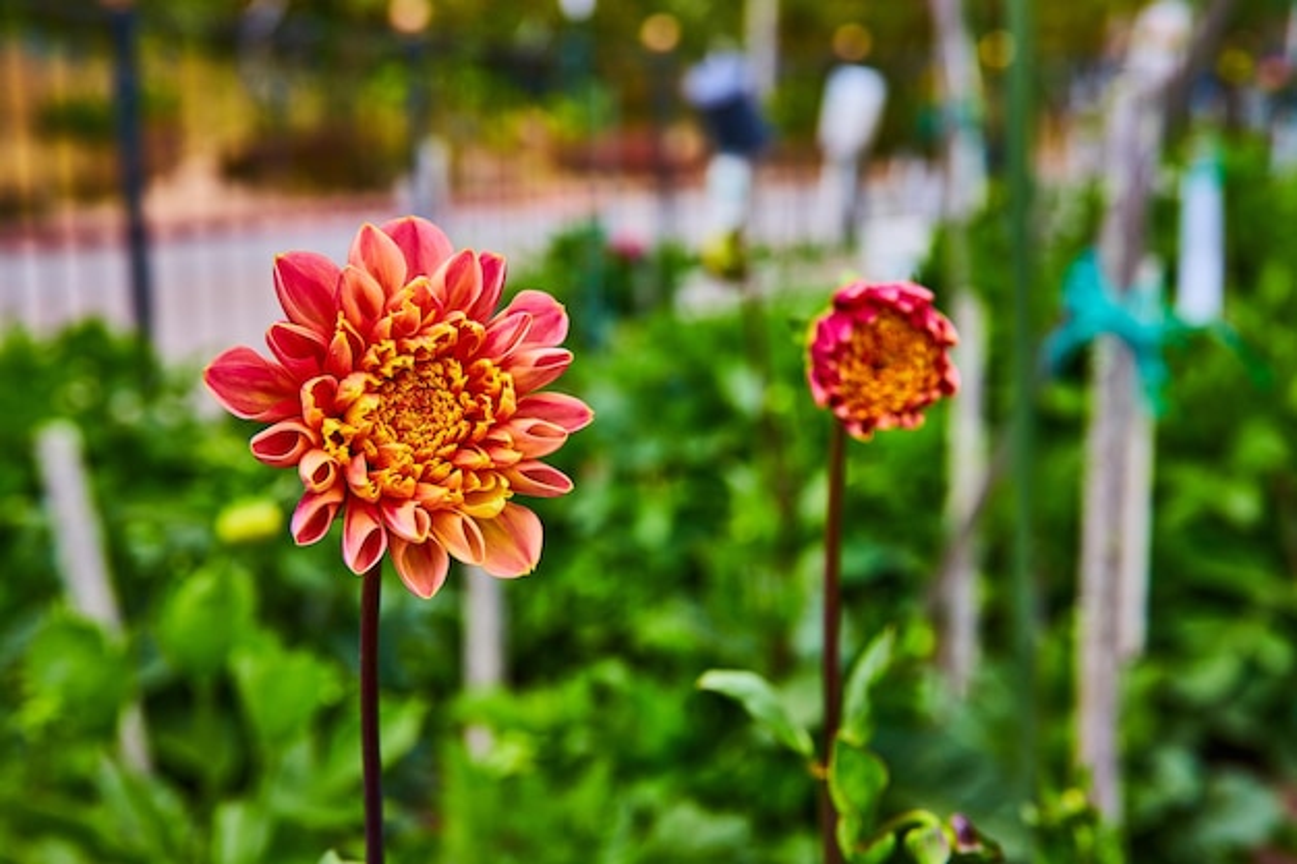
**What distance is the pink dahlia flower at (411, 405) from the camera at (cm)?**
61 centimetres

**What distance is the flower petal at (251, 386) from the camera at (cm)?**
61 centimetres

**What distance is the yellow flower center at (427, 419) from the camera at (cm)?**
61 centimetres

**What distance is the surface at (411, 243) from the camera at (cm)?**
62 centimetres

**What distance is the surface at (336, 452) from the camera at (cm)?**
60 centimetres

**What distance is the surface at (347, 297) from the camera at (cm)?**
61 centimetres

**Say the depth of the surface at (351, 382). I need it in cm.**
61 centimetres

